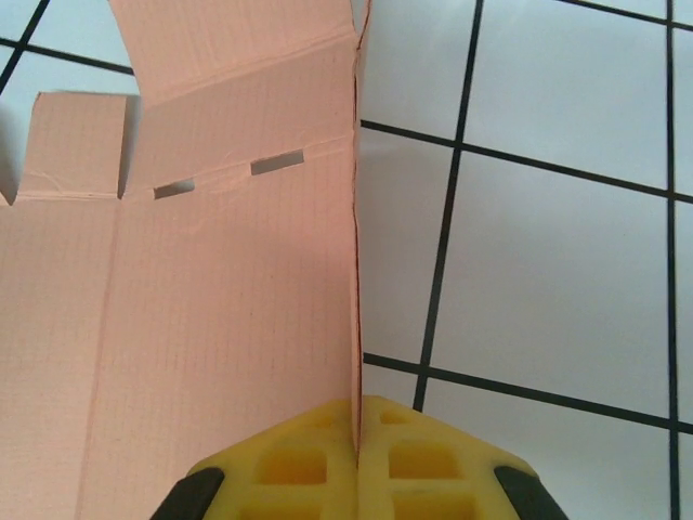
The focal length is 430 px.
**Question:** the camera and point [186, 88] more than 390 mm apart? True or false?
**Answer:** False.

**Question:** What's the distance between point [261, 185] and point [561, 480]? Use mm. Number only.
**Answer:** 151

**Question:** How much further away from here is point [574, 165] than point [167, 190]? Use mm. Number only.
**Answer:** 32

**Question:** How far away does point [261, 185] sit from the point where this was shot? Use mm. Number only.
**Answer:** 142

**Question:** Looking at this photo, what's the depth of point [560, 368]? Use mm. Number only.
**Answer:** 167

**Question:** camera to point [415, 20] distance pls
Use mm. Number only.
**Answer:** 209

